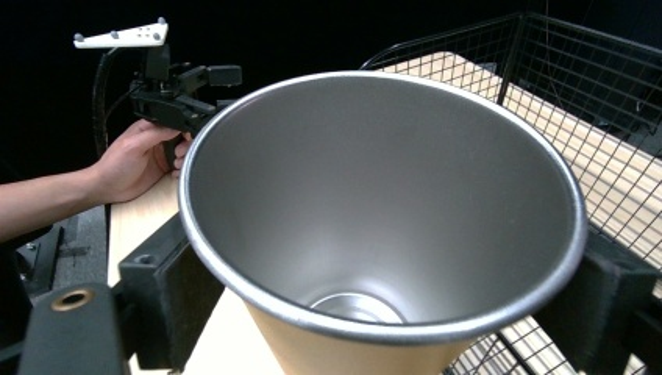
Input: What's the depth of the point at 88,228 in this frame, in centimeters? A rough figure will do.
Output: 130 cm
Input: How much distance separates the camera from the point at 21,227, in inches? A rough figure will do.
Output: 15 in
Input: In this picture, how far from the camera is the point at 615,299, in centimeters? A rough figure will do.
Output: 6 cm
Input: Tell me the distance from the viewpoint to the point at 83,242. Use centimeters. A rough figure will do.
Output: 125 cm
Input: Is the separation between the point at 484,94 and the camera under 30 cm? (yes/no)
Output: no
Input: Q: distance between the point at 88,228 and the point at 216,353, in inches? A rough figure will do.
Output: 52 in
